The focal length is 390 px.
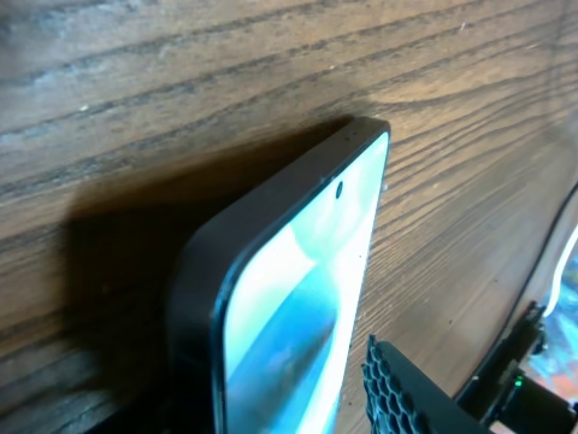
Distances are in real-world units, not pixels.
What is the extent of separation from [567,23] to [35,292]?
227 mm

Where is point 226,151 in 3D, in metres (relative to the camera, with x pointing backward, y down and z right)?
(-0.076, -0.013, -0.012)

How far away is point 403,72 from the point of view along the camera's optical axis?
105 millimetres

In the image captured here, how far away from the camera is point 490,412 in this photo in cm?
40.9

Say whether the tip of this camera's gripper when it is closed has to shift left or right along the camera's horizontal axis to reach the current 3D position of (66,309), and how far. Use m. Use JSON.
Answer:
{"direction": "left", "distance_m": 0.038}

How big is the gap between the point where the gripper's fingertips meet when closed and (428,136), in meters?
0.082

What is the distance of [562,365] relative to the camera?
974 mm

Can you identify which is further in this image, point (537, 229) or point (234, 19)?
point (537, 229)

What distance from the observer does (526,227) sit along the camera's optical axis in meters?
0.298

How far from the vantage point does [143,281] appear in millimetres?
75

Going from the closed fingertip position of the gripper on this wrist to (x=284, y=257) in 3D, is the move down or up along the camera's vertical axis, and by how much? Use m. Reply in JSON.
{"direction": "up", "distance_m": 0.028}

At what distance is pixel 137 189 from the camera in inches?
2.62

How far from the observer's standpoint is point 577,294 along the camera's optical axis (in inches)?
34.57

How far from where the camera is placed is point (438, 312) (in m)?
0.224

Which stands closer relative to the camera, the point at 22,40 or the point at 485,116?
the point at 22,40

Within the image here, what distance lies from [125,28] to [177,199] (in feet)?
0.096

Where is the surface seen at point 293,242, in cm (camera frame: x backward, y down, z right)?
(-6.2, 0.4, 0.1)

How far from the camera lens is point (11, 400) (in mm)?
66

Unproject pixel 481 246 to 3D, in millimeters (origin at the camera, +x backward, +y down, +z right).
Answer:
(-228, 17, 113)

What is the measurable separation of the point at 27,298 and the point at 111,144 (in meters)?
0.027

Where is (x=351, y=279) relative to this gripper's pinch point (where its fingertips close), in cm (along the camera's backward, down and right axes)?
(-0.7, -1.8, 1.5)

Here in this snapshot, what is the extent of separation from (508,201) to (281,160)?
19.5cm

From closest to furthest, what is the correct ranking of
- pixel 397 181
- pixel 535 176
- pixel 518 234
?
pixel 397 181
pixel 535 176
pixel 518 234

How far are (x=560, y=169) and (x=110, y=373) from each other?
33.5cm

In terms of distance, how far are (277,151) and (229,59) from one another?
0.89 inches

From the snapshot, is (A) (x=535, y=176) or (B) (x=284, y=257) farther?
(A) (x=535, y=176)

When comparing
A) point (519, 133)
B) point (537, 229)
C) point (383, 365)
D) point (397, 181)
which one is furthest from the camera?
point (537, 229)
